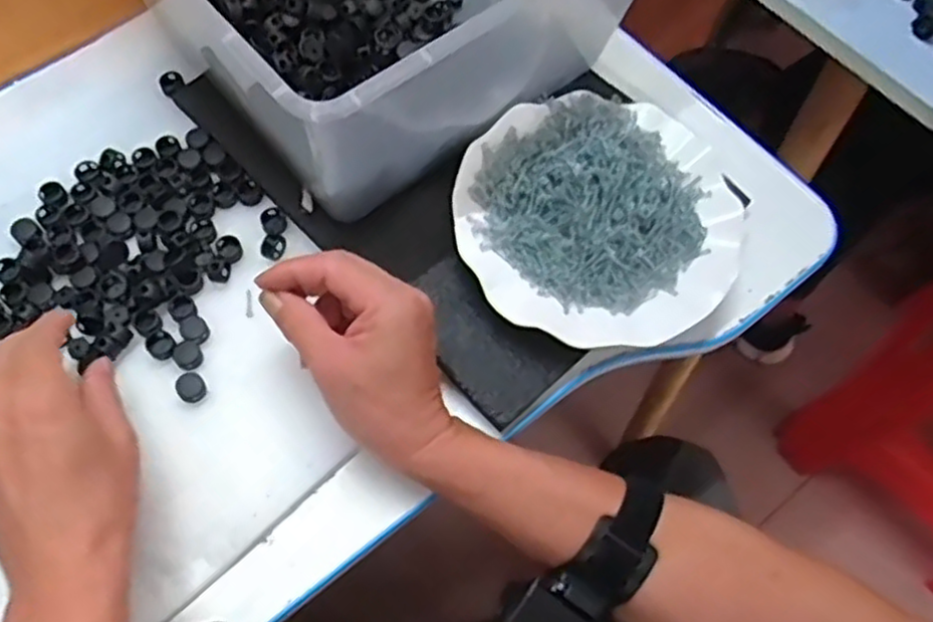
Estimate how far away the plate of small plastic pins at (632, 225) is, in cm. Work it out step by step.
Opposite edges: (453, 218), (745, 218)
Real size ≈ 19.2 cm
Size in the image = 745 − 453 = 292 px
Focal length ≈ 730 px
Distance from the camera = focal length × real size / size in the image = 730 × 19.2 / 292 = 48.0 cm
